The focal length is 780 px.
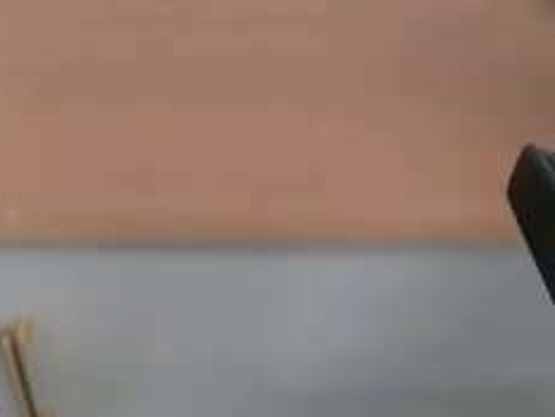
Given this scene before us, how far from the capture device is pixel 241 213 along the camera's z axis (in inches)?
14.22

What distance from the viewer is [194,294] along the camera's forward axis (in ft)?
1.264

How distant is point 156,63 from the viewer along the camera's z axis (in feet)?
1.452

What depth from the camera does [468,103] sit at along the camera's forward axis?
1.435 feet

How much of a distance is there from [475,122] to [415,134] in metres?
0.036

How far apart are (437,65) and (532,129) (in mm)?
70

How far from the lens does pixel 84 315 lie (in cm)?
39.2

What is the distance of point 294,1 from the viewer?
506 mm

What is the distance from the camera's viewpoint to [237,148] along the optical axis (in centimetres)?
39.3

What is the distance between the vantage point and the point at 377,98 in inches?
17.05

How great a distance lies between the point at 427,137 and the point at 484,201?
5.0 cm

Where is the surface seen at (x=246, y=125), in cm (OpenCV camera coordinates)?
(-1.8, -4.4, 40.8)

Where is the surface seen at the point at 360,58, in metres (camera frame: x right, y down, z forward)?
(0.047, -0.088, 0.462)

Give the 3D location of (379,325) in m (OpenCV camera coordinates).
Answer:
(0.053, 0.062, 0.422)

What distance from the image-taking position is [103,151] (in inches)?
15.07
